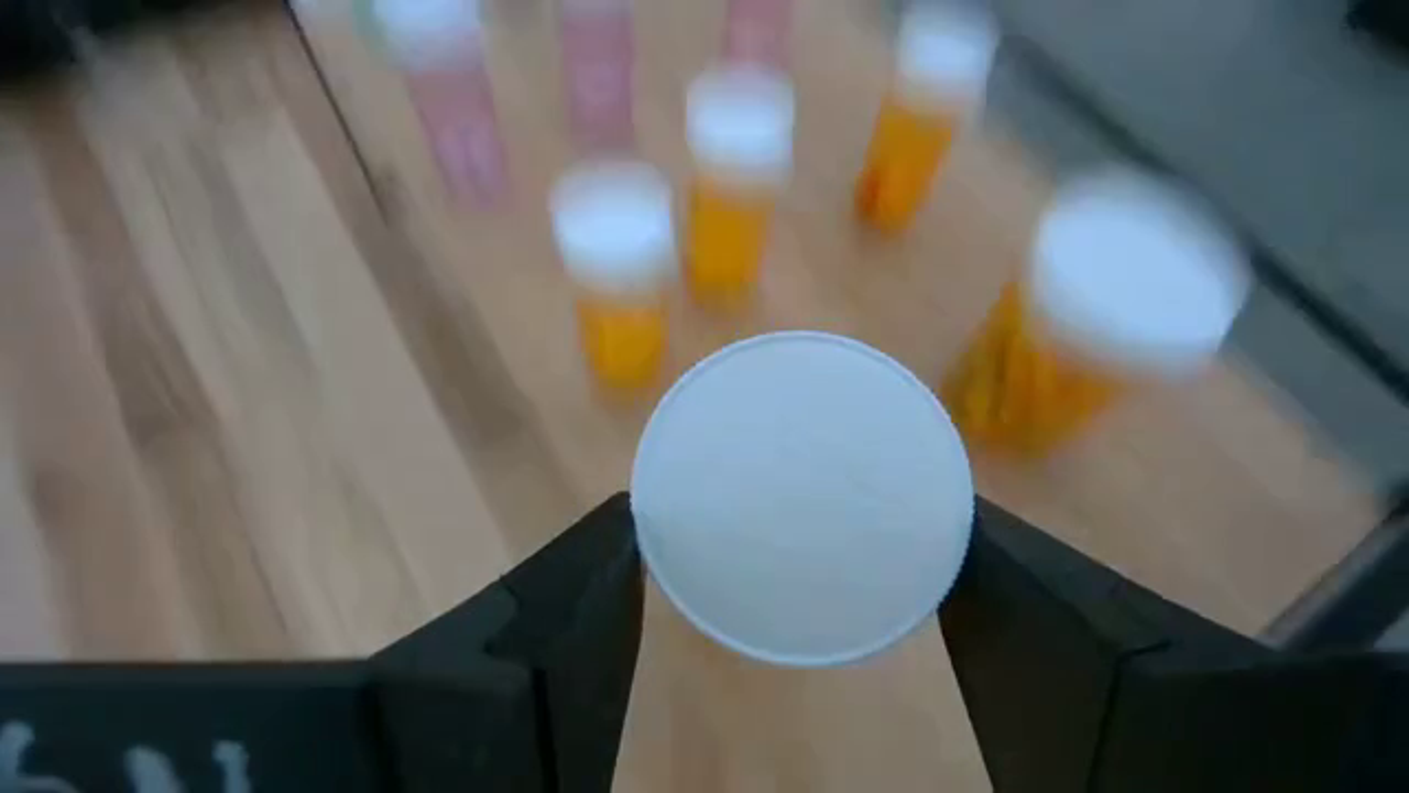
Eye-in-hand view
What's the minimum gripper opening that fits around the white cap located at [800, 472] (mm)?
44 mm
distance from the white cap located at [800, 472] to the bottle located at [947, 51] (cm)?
15.9 cm
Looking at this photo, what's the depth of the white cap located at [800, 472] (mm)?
95 mm
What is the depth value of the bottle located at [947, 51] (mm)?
199 mm
